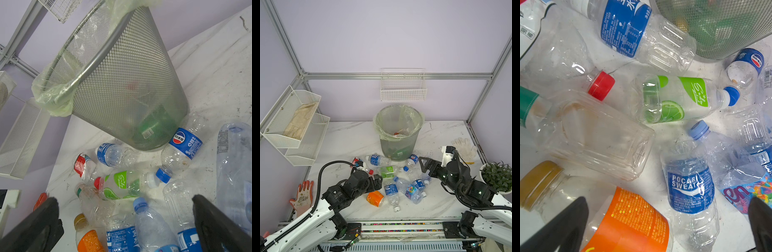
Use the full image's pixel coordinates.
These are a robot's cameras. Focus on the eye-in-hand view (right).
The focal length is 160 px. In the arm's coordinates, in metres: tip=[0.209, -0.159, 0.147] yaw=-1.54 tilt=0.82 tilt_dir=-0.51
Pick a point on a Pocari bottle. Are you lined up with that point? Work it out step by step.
Pocari bottle: at (688, 189)
Where the gripper would land, going straight down: (617, 178)
Gap right in the image ≈ 0.071 m
Gap up in the image ≈ -0.010 m
Image right, in the arm's axes = (cos(yaw), sin(yaw)) = (cos(-1.54), sin(-1.54)) = (0.031, -1.000)
Image up, in the arm's axes = (-sin(yaw), cos(yaw)) = (1.000, 0.031)
Move = gap right · image right + gap up · image up = 0.071 · (0.031, -1.000) + (-0.010) · (1.000, 0.031) = (-0.008, -0.071) m
Target = tip + move = (0.209, -0.159) + (-0.008, -0.071) = (0.201, -0.230) m
Distance to move = √((-0.008)² + (-0.071)²) = 0.071 m
Lined up (within 0.02 m)? 0.071 ≥ 0.02, so no
